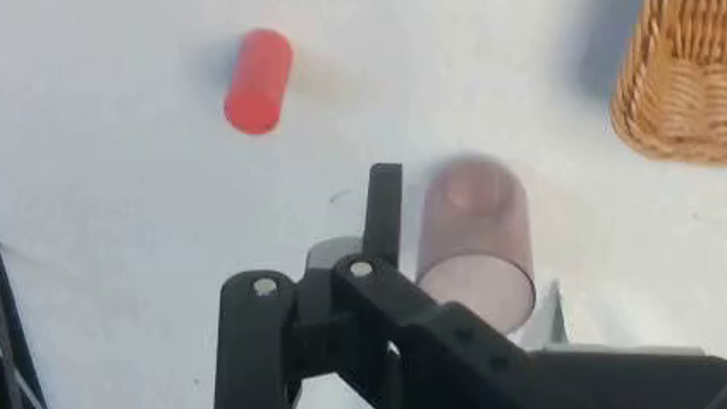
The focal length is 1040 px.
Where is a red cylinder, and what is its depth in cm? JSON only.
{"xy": [262, 69], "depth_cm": 55.2}
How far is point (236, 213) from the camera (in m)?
0.674
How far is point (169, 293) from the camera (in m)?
0.728
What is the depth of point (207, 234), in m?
0.687
